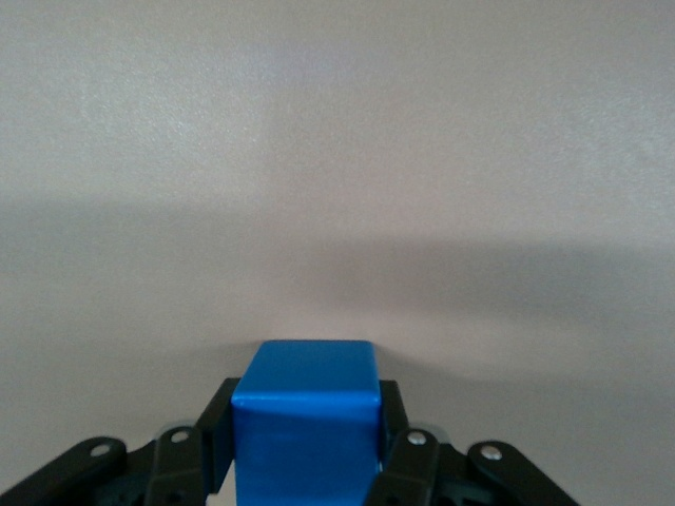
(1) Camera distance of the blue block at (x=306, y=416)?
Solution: It's 13.0cm away.
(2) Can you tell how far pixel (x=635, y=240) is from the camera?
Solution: That's 16.4cm.
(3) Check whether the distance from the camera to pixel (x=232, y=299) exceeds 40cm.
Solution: no
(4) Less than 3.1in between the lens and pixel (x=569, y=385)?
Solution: no
